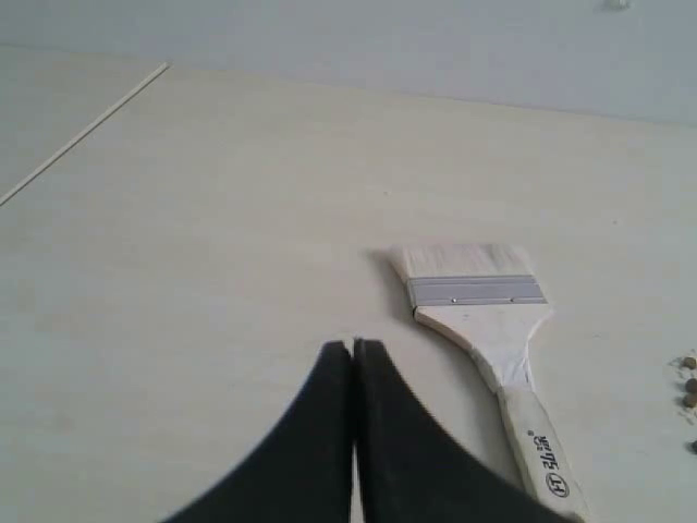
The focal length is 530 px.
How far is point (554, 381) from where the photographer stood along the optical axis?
1.092 feet

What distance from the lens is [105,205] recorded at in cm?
45.2

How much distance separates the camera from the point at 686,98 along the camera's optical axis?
23.53 inches

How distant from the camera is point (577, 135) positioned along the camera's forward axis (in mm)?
591

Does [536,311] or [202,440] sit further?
[536,311]

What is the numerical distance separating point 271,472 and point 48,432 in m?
0.276

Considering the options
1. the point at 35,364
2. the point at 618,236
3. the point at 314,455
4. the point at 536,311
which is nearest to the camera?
the point at 314,455

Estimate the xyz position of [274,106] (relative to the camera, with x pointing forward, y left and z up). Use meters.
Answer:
(0.619, 0.083, 0.151)

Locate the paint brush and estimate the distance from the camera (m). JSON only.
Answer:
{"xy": [478, 312], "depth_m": 0.375}

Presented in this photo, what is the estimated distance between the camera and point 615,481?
0.933 ft

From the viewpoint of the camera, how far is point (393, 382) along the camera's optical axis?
0.095 m

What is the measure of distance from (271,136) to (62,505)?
387 mm

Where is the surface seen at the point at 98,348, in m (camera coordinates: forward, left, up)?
(0.335, 0.154, -0.069)

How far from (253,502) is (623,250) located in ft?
1.454

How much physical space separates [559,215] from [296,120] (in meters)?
0.292

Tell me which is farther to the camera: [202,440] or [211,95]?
[211,95]

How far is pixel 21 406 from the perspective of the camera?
0.300m

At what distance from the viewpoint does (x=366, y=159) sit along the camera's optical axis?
53.1 cm
